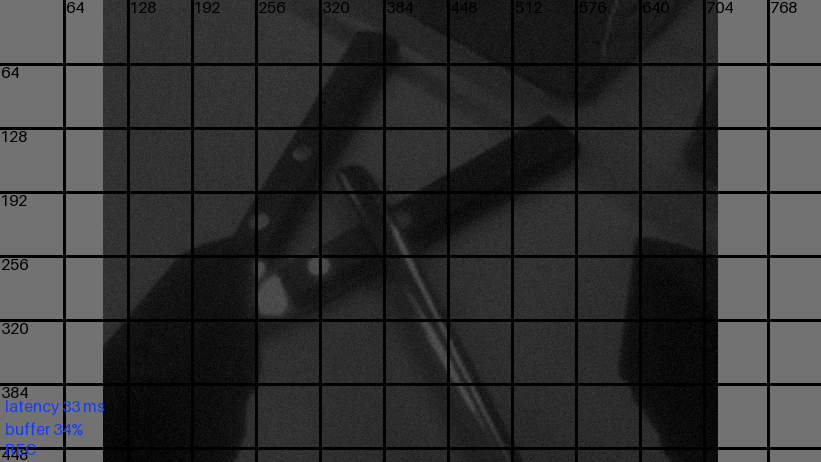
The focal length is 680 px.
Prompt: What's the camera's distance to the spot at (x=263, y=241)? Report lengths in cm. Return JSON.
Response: {"value_cm": 18.8}

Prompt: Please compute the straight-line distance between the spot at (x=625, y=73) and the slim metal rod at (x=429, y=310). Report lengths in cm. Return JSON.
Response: {"value_cm": 11.6}

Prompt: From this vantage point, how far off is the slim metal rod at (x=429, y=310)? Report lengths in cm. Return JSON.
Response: {"value_cm": 18.2}

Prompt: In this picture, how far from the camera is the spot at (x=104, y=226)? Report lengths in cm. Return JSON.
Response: {"value_cm": 20.7}

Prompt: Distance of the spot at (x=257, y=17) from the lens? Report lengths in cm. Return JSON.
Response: {"value_cm": 26.1}

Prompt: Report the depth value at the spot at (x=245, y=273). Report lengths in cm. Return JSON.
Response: {"value_cm": 8.8}

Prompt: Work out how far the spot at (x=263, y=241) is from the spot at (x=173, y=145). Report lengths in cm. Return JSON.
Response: {"value_cm": 6.3}

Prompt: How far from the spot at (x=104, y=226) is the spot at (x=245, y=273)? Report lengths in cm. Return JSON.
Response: {"value_cm": 14.0}

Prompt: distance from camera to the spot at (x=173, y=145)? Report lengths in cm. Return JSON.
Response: {"value_cm": 22.5}

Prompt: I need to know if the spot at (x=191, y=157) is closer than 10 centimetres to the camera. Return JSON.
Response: {"value": false}

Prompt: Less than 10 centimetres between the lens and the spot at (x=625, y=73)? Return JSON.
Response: {"value": false}

